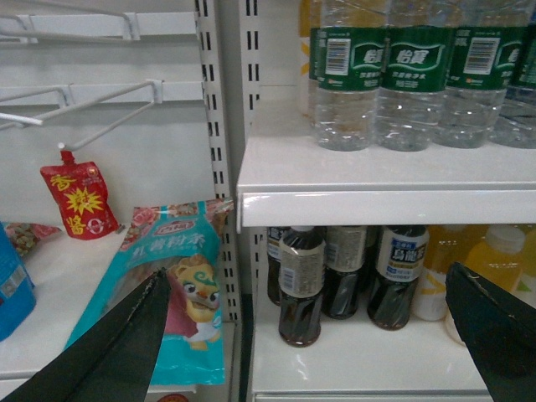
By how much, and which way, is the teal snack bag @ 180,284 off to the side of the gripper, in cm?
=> 13.9 cm to the left, approximately.
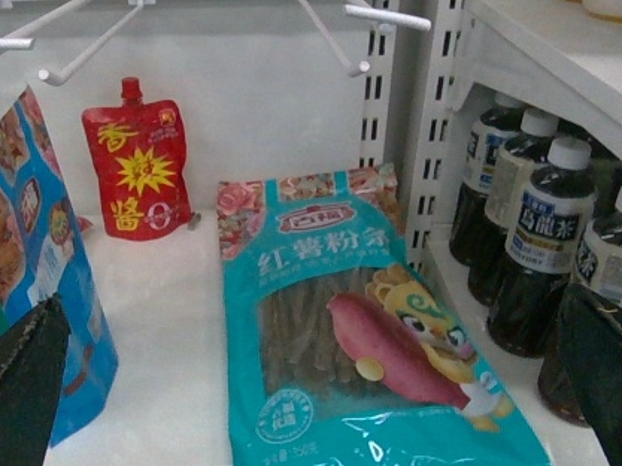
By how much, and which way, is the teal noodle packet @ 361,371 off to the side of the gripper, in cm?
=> 6.9 cm to the right, approximately.
